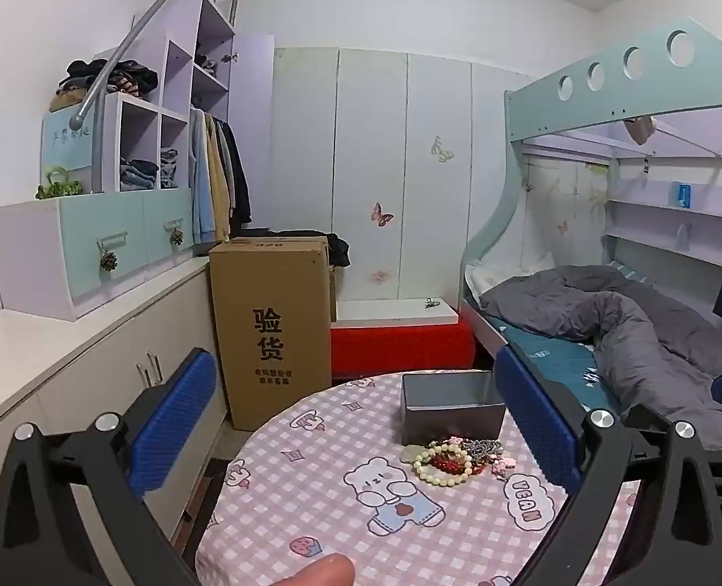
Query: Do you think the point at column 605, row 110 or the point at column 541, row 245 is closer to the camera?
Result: point at column 605, row 110
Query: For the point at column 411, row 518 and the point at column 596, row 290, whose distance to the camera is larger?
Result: point at column 596, row 290
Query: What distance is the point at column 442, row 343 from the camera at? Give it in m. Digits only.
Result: 1.74
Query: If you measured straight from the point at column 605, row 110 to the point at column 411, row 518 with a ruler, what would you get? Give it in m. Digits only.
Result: 1.40
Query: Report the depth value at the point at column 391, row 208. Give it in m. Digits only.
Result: 1.88
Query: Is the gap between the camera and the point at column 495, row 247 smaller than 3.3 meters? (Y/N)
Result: Y.
